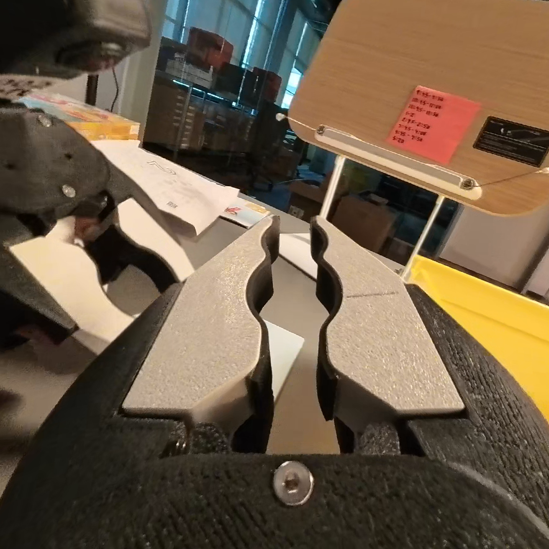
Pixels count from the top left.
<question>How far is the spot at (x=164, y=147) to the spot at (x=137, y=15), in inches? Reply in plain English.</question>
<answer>A string stretched from the spot at (x=164, y=147) to the spot at (x=137, y=15) would measure 165.9 inches.</answer>
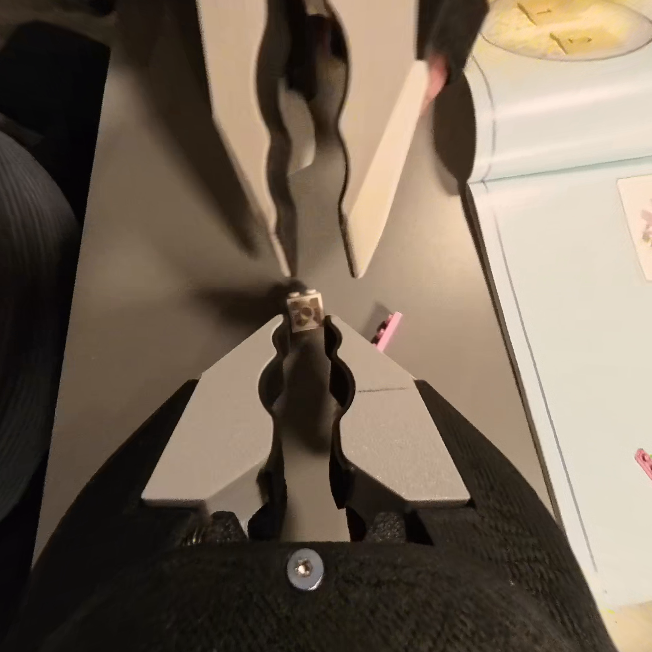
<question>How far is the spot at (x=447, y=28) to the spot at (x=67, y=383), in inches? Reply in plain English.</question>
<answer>A string stretched from the spot at (x=447, y=28) to the spot at (x=67, y=383) would measure 7.8 inches.</answer>
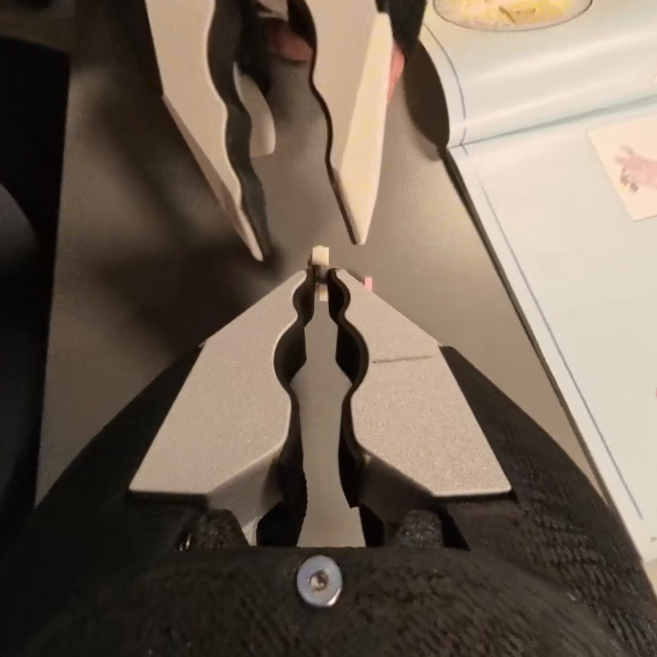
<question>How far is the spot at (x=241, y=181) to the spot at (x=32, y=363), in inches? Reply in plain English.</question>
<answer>A string stretched from the spot at (x=241, y=181) to the spot at (x=32, y=363) would measure 7.1 inches.</answer>
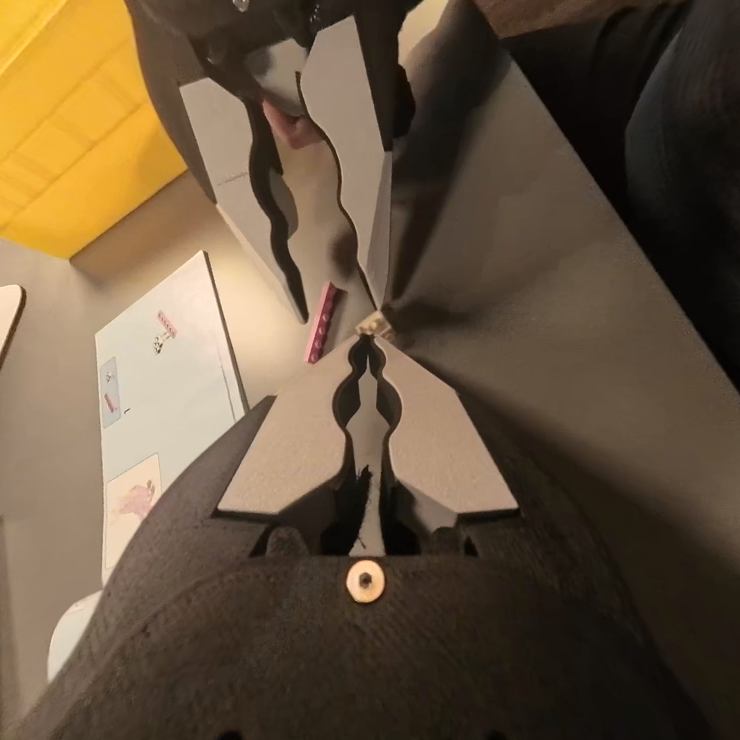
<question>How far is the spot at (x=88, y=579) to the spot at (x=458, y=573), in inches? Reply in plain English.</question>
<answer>A string stretched from the spot at (x=88, y=579) to the spot at (x=458, y=573) would measure 10.4 inches.</answer>
